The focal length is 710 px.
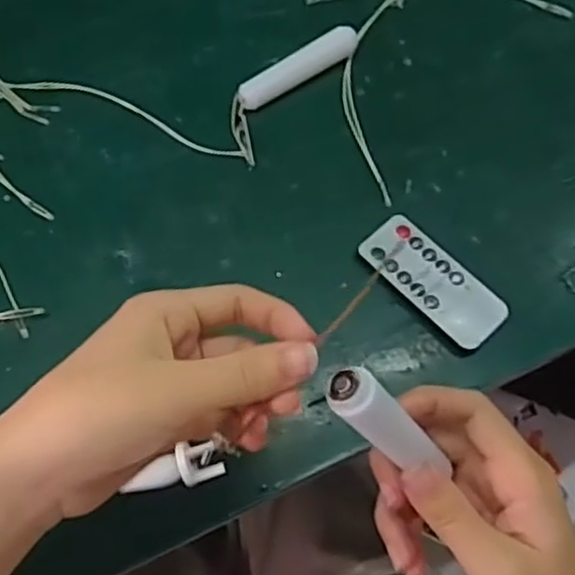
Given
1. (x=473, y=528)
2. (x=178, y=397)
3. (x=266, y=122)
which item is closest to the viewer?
(x=178, y=397)

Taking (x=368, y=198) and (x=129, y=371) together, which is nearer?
(x=129, y=371)

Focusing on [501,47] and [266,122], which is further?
[501,47]

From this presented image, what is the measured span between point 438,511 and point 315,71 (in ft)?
0.942

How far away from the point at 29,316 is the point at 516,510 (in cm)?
25.4

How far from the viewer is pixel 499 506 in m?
0.309

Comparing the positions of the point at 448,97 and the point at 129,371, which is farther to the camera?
the point at 448,97

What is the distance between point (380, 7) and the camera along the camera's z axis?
0.499 metres

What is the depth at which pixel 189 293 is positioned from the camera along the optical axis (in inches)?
11.22

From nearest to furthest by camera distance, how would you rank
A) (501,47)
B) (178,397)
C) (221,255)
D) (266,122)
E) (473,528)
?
(178,397) < (473,528) < (221,255) < (266,122) < (501,47)

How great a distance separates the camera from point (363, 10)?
0.494 m

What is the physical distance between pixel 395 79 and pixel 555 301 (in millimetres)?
177

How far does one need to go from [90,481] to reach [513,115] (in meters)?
0.364

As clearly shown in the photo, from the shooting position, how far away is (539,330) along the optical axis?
406 millimetres

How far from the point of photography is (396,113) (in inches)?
18.37

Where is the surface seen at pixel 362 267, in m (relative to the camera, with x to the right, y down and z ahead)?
(0.042, -0.012, 0.412)

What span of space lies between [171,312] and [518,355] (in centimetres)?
20.9

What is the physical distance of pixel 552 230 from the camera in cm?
44.1

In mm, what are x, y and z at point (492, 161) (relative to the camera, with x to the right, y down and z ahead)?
(128, -81, 460)

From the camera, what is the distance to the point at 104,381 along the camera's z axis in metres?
0.248

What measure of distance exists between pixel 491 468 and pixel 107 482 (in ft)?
0.517

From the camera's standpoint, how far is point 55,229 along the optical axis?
0.406m

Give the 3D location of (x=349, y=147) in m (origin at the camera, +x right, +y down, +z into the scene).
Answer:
(0.038, -0.089, 0.451)
